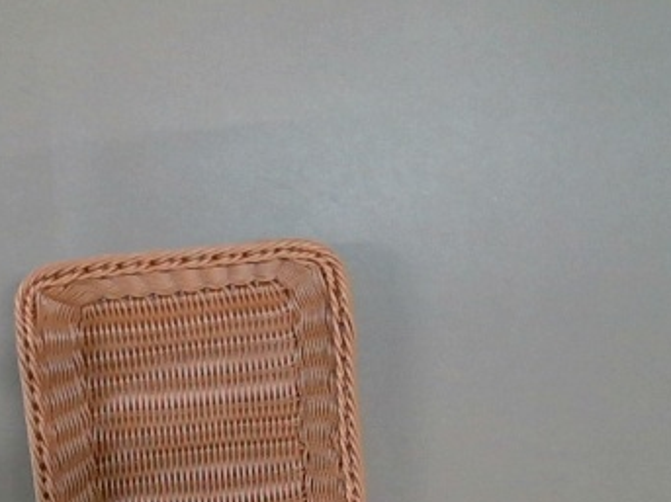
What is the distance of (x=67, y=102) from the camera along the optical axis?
1.928ft

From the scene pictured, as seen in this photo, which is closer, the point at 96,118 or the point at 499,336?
the point at 96,118

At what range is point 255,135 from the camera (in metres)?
0.61

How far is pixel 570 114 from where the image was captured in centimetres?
64.3

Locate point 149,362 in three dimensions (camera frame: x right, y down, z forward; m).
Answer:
(-0.149, 0.089, 0.592)

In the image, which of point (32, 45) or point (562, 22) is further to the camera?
point (562, 22)

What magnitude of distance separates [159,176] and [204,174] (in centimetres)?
3.6

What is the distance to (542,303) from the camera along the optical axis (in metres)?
0.64

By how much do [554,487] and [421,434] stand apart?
12.3 centimetres

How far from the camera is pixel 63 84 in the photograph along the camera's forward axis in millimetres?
587

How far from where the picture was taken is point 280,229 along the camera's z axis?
61.1cm

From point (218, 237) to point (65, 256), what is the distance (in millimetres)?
123

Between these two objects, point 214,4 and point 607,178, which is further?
point 607,178

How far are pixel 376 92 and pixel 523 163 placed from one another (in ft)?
0.43

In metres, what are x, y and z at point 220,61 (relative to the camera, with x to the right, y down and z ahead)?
(-0.092, -0.148, 0.604)

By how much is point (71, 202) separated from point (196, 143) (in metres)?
0.11

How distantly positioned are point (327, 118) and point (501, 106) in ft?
0.46

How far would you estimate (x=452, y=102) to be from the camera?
63.0cm

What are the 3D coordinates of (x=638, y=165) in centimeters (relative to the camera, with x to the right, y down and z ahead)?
(24.3, -6.8, 65.1)

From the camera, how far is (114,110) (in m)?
0.59

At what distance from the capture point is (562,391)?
643 mm
